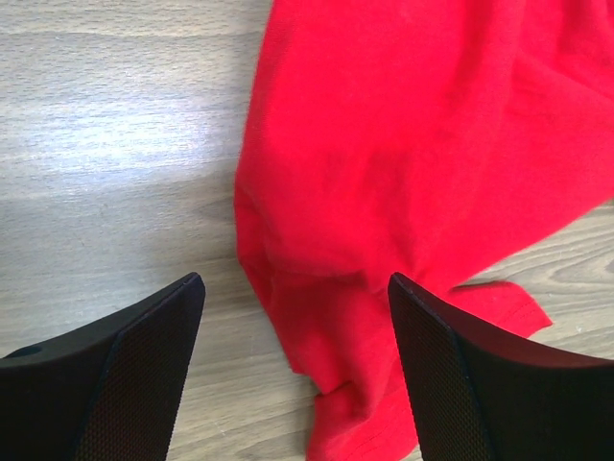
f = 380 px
Q: Next: pixel (x=334, y=181) or pixel (x=47, y=416), which is closer to the camera?
A: pixel (x=47, y=416)
Q: Estimate the camera's range to pixel (x=84, y=15). I need it in centimetres.
A: 15.7 centimeters
Q: Who is nearer to the camera, pixel (x=253, y=329) or pixel (x=110, y=177)?
A: pixel (x=110, y=177)
Q: What's the z-distance of pixel (x=145, y=242) from the camera? I need it in centimetres.
A: 17.7 centimeters
Q: What's the distance from my viewpoint to pixel (x=296, y=73)? I need it in centimetres.
A: 17.1 centimeters
